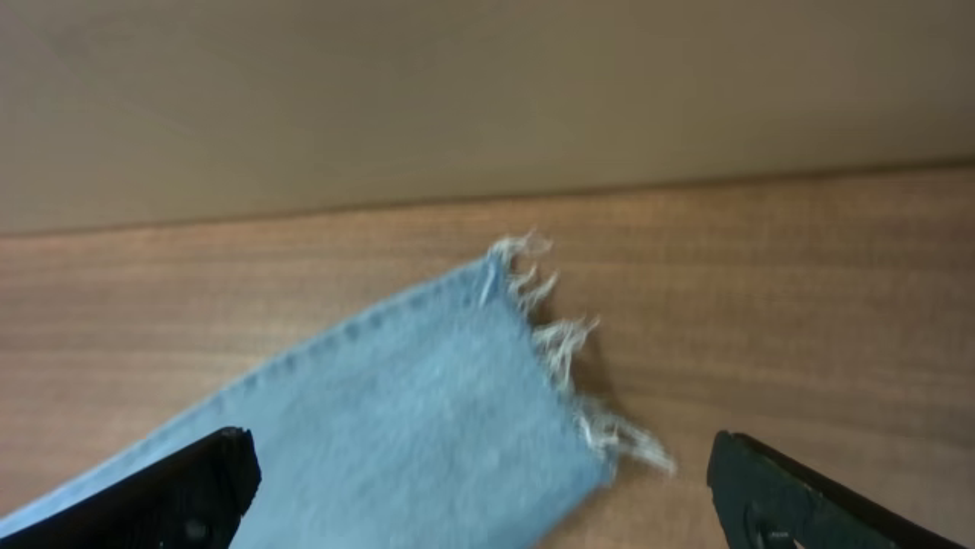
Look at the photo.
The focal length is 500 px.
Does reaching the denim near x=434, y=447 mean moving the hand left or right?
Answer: left
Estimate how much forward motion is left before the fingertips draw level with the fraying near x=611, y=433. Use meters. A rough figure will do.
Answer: 0.10
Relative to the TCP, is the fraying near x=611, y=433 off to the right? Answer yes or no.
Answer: yes
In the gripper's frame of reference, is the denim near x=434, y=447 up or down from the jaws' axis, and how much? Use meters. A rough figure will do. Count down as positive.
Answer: 0.11
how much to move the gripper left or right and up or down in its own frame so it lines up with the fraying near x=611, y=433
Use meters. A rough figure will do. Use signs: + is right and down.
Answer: [0.06, 0.09]
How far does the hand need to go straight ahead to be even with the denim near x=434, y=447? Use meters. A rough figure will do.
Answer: 0.12
